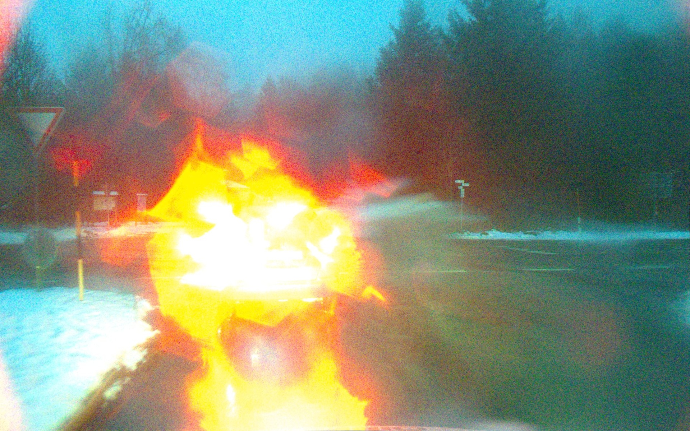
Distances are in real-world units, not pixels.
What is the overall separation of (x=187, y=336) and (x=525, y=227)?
29.4 meters

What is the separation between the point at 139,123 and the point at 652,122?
3392 centimetres

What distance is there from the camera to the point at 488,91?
41.3m

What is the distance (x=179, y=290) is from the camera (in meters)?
10.6

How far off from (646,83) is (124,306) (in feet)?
124

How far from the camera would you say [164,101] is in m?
44.0

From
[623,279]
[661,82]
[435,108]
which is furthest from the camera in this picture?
[435,108]

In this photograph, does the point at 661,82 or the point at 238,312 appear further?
the point at 661,82

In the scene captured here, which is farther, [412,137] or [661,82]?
[412,137]

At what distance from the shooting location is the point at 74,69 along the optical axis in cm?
897

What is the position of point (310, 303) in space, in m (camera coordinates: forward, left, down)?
(8.07, 0.55, 1.22)

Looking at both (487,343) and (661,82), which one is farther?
(661,82)

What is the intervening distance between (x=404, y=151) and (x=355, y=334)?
124 ft

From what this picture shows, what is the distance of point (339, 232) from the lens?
26.4 ft

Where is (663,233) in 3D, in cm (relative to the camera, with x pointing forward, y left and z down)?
(3080, -1663, 110)

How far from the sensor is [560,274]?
42.6 feet

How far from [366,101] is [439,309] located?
1595 inches

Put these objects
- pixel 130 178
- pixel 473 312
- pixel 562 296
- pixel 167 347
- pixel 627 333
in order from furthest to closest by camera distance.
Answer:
pixel 130 178
pixel 562 296
pixel 473 312
pixel 627 333
pixel 167 347

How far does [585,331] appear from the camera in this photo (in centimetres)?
727

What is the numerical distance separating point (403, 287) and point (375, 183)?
34.5m

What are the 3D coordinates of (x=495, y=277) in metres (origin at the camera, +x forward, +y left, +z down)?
(12.92, -3.22, 1.39)

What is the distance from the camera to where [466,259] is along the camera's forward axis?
54.6 feet

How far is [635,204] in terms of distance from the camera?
40.0 metres
